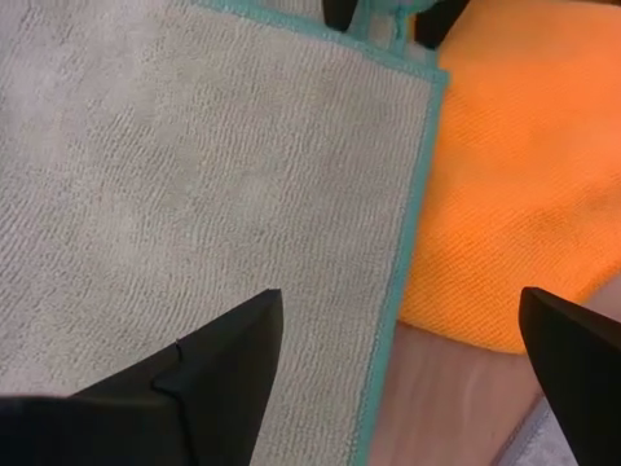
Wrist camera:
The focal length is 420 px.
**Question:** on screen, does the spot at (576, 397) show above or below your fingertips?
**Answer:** below

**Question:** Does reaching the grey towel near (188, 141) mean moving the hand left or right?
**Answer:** left

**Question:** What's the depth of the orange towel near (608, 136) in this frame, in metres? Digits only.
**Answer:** 0.172

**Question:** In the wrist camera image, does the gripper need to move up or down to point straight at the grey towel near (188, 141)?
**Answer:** up

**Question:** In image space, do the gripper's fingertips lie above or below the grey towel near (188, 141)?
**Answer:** below

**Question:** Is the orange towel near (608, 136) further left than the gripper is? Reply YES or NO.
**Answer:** NO

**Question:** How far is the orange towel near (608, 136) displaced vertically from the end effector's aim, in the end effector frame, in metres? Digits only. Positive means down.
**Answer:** -0.035

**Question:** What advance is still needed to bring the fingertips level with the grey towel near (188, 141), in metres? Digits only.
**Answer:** 0.079

